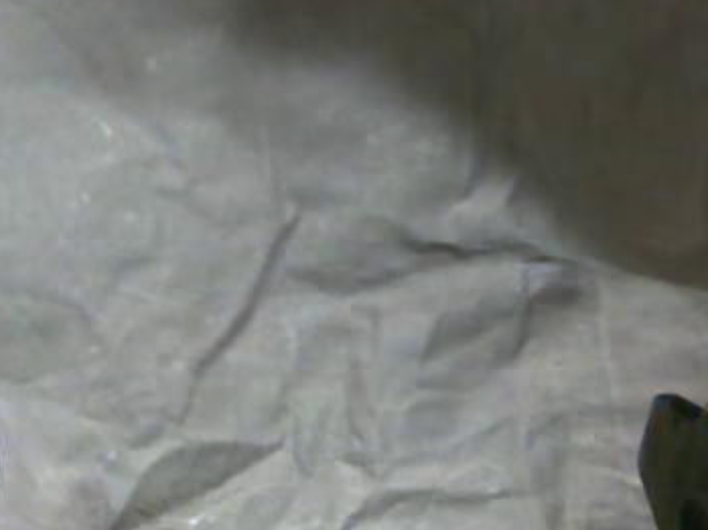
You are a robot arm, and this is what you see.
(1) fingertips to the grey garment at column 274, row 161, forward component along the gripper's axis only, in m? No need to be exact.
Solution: 0.08
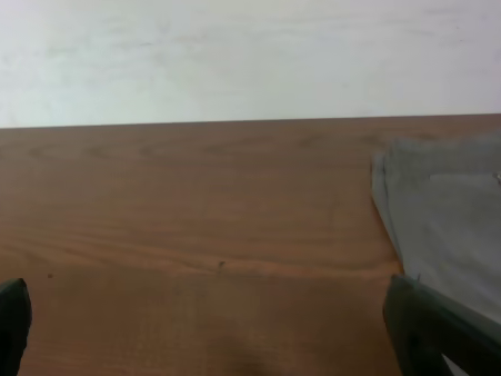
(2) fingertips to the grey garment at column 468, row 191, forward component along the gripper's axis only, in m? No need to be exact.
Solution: 0.26
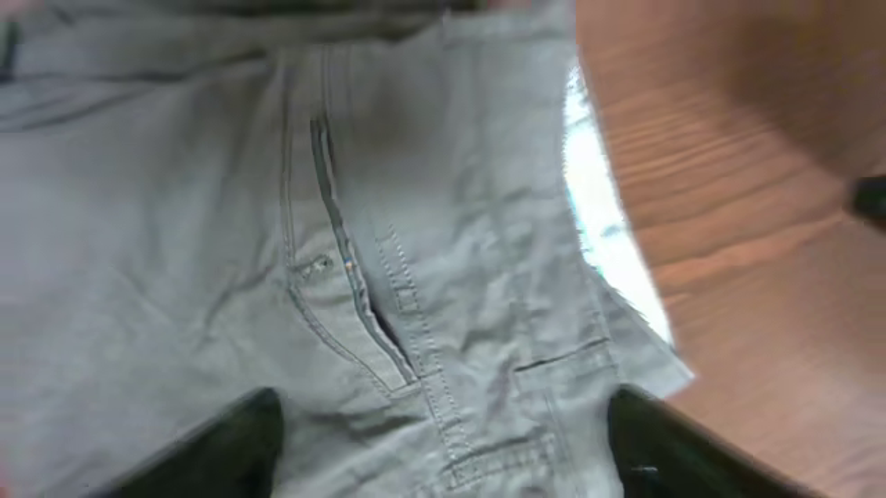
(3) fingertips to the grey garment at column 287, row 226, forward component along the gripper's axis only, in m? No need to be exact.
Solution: 0.13
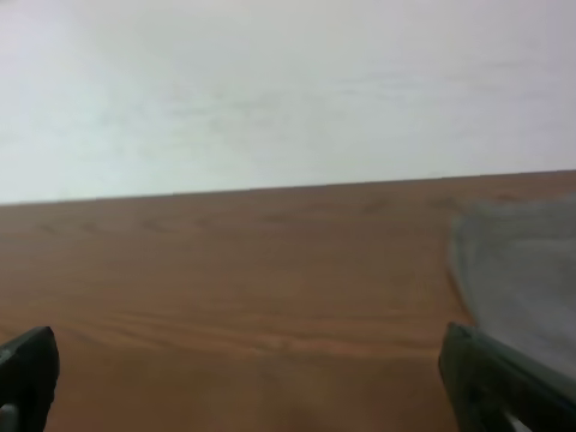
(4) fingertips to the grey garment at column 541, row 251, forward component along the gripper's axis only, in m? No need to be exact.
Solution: 0.27
